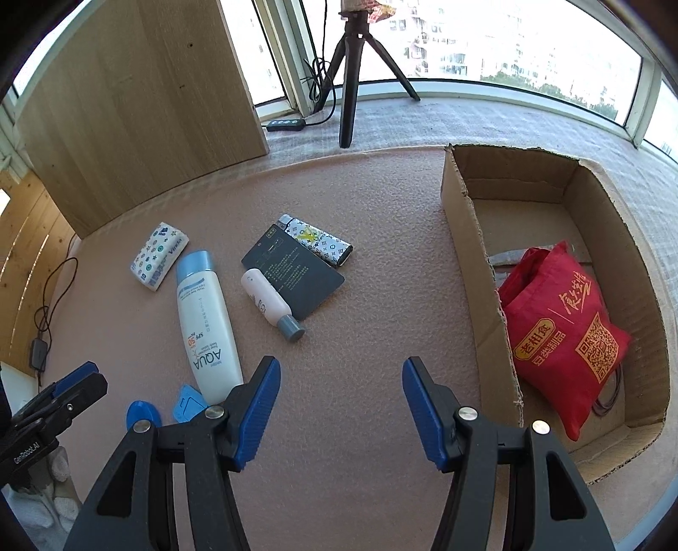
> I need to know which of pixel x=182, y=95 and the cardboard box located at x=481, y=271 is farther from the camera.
pixel x=182, y=95
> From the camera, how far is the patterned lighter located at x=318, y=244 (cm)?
22.1 cm
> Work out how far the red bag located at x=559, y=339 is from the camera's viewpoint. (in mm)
116 mm
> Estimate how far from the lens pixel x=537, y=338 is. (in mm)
127 mm
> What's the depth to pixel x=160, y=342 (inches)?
8.7 in
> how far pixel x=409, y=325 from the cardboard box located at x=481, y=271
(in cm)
6.8 cm
